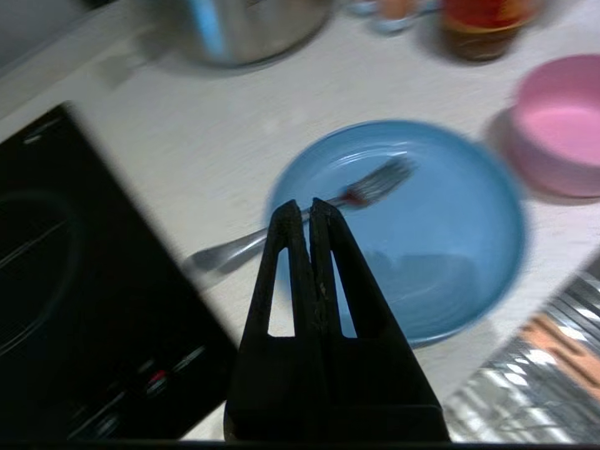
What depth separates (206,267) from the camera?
1.175 feet

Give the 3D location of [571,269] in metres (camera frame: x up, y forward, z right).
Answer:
(-0.033, 0.319, 0.200)

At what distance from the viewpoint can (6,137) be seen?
1.583ft

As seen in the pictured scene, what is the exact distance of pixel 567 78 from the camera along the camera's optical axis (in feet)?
1.181

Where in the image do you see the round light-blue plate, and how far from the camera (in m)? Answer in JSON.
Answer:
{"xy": [429, 249], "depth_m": 0.333}

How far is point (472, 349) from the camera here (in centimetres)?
30.0

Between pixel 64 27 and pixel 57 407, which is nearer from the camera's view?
pixel 57 407

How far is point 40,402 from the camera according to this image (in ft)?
1.026

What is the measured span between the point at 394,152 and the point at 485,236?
112mm

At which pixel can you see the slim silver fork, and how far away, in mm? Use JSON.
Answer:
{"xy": [366, 184], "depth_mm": 373}

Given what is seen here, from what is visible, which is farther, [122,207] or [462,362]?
[122,207]

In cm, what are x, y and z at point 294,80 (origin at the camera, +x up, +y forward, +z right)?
(16.6, 46.9, -0.9)

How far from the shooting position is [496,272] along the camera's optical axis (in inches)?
12.00

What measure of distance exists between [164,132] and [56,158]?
134 millimetres

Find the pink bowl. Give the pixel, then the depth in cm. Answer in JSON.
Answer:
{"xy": [585, 125], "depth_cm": 36.4}

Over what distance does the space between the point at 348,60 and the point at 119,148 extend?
281 millimetres

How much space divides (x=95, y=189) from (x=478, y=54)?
0.422 metres

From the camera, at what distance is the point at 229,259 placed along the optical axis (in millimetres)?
358

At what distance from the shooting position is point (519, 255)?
302mm
